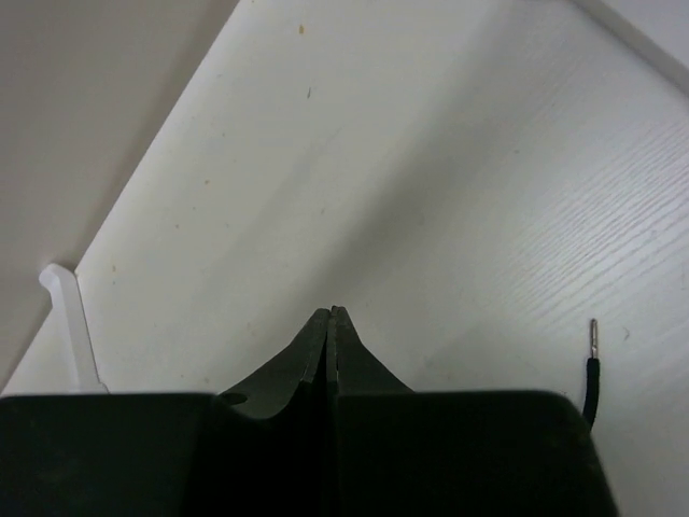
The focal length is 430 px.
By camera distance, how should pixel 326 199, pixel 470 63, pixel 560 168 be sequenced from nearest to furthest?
pixel 560 168
pixel 470 63
pixel 326 199

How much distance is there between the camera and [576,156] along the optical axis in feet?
0.653

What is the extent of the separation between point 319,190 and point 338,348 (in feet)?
0.662

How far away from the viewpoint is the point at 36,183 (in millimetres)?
418

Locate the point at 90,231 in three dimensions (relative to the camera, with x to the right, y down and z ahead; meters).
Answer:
(-0.298, -0.036, 0.492)

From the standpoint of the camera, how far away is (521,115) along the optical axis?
0.709ft

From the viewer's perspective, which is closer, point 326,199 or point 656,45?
point 656,45

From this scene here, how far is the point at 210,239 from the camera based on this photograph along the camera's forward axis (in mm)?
357

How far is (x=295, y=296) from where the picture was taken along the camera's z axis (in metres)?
0.294

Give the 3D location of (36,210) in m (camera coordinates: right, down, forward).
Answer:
(-0.325, -0.053, 0.440)

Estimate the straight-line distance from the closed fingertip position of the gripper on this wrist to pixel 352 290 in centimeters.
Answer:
11.8

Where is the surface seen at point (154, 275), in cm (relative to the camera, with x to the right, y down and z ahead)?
(-18.3, 1.3, 40.5)

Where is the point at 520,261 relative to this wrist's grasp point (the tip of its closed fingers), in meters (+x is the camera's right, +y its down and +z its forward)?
(0.091, -0.019, 0.060)

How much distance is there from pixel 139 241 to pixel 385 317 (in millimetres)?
296

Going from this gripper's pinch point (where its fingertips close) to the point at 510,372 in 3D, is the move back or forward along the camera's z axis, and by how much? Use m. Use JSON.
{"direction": "forward", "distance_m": 0.058}

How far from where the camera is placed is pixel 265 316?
12.20 inches

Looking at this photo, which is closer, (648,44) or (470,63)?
(648,44)

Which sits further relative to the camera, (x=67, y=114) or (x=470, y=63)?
(x=67, y=114)

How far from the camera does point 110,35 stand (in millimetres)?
354

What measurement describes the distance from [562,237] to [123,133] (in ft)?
1.360

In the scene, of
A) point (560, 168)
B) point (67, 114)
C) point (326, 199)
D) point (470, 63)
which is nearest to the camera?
point (560, 168)

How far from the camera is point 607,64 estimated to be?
0.195 meters

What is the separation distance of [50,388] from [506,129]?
23.12 inches

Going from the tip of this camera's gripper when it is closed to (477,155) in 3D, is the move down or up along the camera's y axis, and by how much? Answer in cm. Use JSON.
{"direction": "up", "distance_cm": 7.6}

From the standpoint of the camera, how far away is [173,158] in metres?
0.404

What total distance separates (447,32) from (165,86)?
0.951ft

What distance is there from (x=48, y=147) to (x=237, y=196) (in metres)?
0.210
